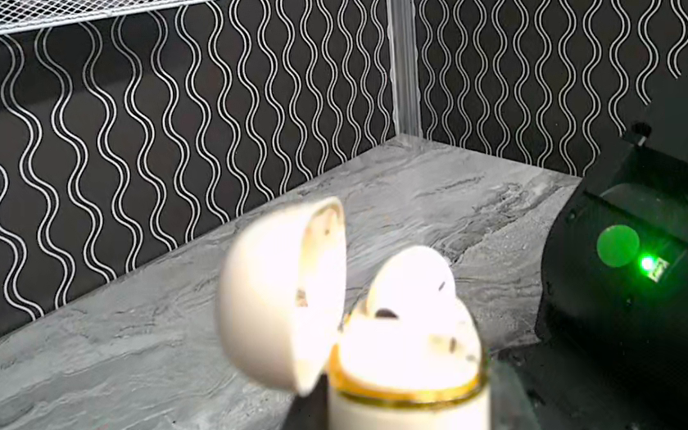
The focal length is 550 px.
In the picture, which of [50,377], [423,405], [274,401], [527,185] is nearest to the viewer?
[423,405]

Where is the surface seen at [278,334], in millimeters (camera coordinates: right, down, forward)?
(-8, 13, 78)

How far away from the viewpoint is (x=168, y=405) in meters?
0.554

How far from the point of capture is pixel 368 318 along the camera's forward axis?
87 millimetres

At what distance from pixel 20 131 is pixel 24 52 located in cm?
8.2

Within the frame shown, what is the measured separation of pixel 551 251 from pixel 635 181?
41 millimetres

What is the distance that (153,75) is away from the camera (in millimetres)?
744

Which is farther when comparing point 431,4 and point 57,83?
point 431,4

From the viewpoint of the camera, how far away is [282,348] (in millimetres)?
78

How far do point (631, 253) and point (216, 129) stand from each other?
71.0 centimetres

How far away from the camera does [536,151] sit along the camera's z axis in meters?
0.916

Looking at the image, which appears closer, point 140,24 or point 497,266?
point 497,266

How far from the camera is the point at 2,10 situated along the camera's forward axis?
0.484 m

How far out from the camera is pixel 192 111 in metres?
0.793

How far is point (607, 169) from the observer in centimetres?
20.8

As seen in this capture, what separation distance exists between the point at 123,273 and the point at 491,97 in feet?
2.037

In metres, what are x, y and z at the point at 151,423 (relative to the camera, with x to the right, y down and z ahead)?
(-0.155, 0.155, 0.538)

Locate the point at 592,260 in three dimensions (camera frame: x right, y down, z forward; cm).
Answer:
(9.2, 1.5, 19.8)

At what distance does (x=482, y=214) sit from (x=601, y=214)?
22.29 inches

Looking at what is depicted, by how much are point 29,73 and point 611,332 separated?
2.175 feet

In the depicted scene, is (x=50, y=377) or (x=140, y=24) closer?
(x=50, y=377)

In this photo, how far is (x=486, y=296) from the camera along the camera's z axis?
61.2 centimetres

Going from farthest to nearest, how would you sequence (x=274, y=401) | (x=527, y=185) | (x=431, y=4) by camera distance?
(x=431, y=4)
(x=527, y=185)
(x=274, y=401)
